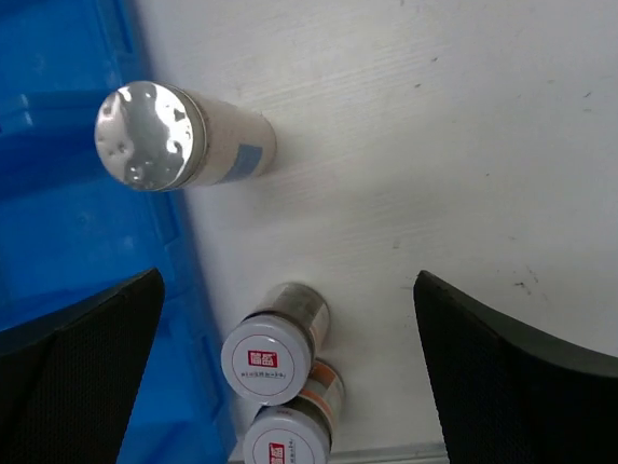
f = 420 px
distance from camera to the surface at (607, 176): 30.7 centimeters
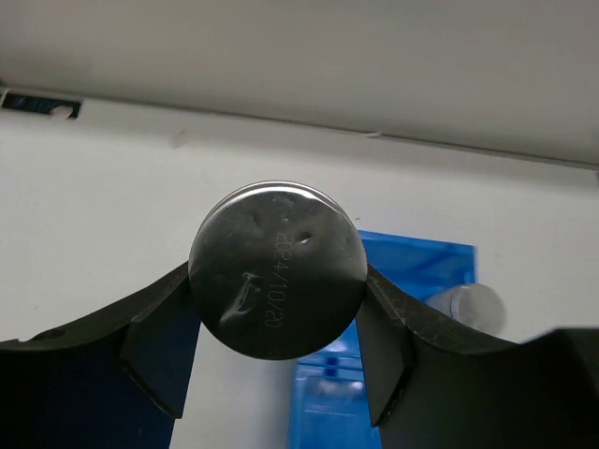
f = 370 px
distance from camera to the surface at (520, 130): 57.4 centimeters
